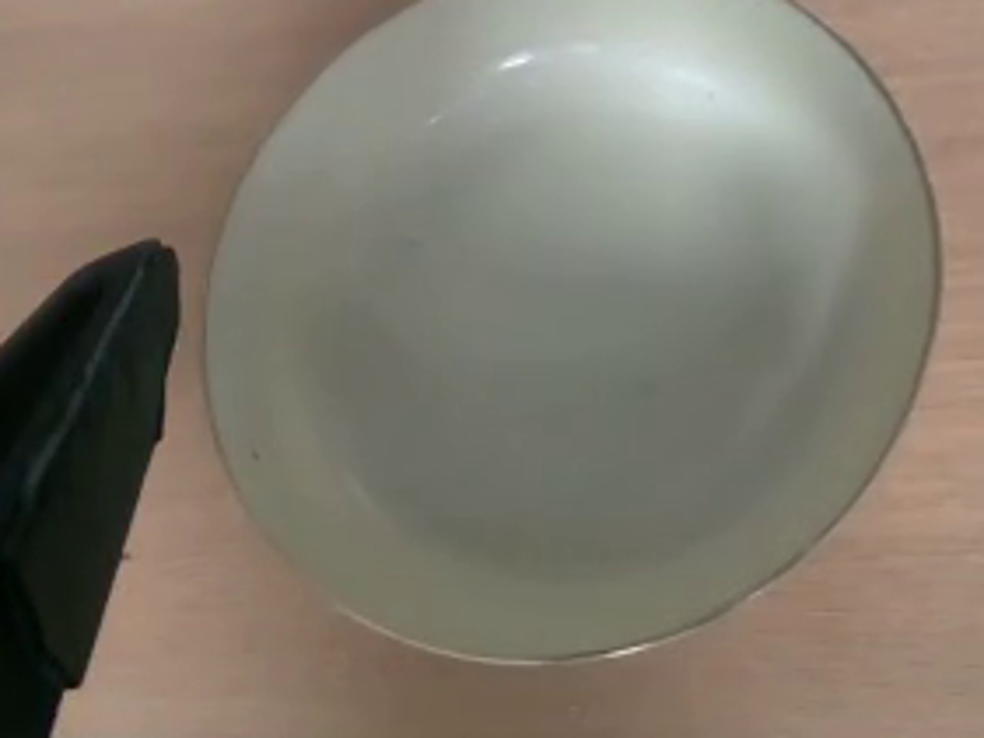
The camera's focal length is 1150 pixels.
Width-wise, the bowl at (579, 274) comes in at 141mm.
